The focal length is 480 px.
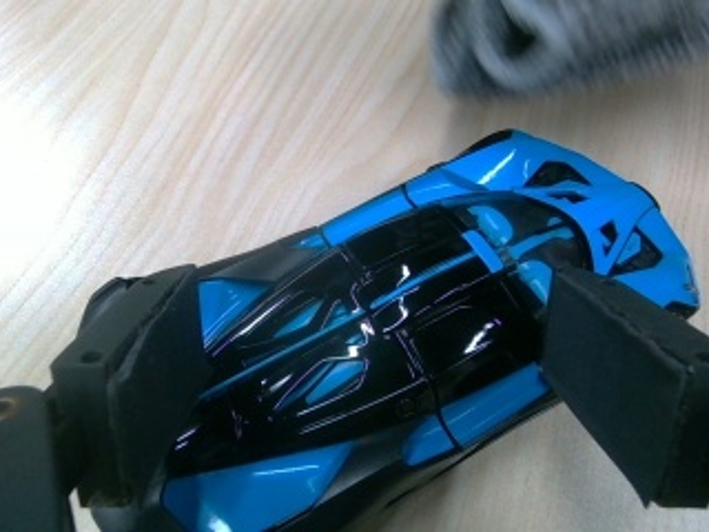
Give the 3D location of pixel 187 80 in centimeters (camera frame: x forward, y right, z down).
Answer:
(18.7, -6.6, -7.3)

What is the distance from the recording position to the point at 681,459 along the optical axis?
0.212 ft

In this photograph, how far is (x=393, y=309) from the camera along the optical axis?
92 mm

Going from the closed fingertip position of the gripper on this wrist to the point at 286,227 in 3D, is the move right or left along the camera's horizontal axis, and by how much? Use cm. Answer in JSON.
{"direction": "left", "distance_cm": 2.4}

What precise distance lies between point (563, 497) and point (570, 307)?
0.195 feet

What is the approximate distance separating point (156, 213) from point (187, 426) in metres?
0.091

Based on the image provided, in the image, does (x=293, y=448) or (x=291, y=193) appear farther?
(x=291, y=193)

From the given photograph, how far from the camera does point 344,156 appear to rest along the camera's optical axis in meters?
0.168

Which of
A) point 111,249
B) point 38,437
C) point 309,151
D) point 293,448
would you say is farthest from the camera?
point 309,151

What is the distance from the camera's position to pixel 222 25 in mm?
204

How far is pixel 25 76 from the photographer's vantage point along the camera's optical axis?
7.38 inches

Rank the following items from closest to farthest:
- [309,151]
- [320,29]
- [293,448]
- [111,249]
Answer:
[293,448]
[111,249]
[309,151]
[320,29]

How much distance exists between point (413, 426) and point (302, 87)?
0.465ft

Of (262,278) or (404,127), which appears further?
(404,127)

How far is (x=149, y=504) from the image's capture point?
0.256 feet

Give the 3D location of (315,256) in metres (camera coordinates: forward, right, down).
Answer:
(0.102, -0.008, -0.002)

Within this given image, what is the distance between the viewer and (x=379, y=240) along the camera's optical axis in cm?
10.2

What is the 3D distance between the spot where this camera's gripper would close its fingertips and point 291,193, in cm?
6.0

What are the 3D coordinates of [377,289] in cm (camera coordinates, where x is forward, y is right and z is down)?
(9.4, 0.4, 0.5)

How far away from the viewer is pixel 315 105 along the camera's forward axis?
7.09 inches

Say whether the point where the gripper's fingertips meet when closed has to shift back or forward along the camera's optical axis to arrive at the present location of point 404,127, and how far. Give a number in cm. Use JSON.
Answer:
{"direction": "forward", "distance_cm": 6.1}

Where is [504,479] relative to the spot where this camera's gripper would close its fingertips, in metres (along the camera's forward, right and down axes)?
(0.004, 0.033, 0.044)

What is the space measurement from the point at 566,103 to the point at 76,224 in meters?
0.177

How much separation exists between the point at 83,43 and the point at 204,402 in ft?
0.615

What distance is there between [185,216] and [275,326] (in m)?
0.079

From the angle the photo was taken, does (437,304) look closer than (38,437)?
No

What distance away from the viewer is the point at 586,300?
3.13 inches
